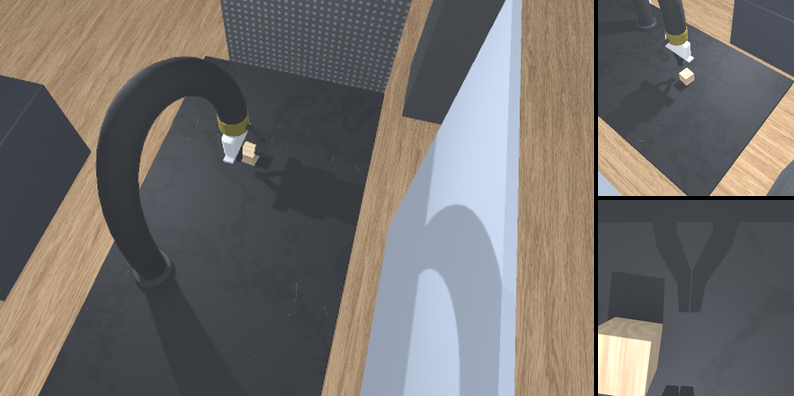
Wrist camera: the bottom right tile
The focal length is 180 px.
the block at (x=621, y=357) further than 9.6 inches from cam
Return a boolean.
False
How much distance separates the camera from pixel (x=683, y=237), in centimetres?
Approximately 13.9 centimetres.
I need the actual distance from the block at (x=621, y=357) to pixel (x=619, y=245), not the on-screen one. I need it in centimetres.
Roughly 8.5 centimetres in a straight line.
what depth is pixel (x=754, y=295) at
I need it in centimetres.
It's 14.5 centimetres away.
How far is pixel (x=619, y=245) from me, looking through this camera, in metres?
0.139 metres or so.
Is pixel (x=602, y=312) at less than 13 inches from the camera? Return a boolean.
True
